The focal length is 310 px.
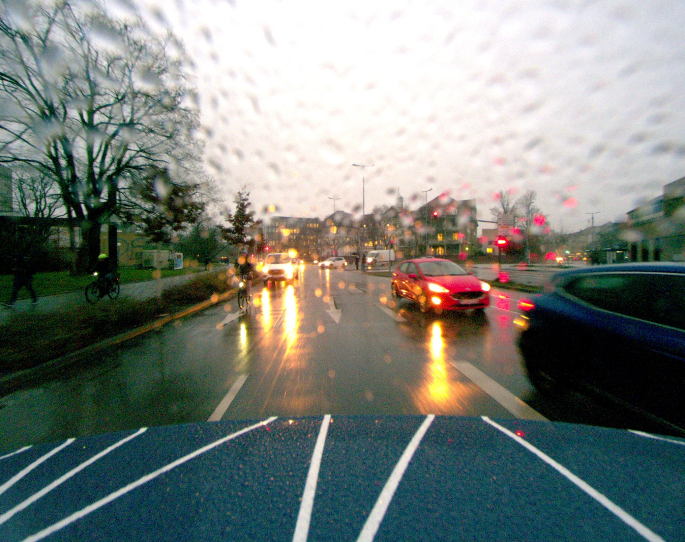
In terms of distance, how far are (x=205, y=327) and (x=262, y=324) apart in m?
1.45

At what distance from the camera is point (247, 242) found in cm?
2138

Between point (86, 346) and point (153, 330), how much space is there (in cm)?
178

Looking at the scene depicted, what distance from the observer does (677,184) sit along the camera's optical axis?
2683cm

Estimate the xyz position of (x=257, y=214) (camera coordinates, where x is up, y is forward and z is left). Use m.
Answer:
(4.01, 21.35, 6.09)

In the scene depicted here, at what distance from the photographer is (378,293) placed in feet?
45.3

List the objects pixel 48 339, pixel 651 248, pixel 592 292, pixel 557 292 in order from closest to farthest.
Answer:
pixel 592 292, pixel 557 292, pixel 48 339, pixel 651 248

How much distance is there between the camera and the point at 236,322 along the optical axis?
842 cm

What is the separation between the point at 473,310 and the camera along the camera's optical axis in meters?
7.79

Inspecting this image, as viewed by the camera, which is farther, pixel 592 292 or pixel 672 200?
pixel 672 200

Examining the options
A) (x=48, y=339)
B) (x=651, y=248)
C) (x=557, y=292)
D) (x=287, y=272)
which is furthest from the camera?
(x=651, y=248)

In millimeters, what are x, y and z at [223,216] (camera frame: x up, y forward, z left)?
(3747, 20684, 8250)

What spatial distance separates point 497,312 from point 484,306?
30 centimetres

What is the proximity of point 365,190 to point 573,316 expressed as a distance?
34094mm

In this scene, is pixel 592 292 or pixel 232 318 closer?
pixel 592 292

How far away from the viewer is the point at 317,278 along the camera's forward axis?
23.7m

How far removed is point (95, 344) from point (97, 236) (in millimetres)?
22611

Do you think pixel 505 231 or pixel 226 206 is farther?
pixel 505 231

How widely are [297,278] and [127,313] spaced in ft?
51.1

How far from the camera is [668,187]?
28.2 metres

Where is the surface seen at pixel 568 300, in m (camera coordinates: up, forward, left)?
(-0.29, 3.19, -2.24)

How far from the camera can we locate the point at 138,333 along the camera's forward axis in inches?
279

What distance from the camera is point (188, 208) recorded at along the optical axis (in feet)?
30.0
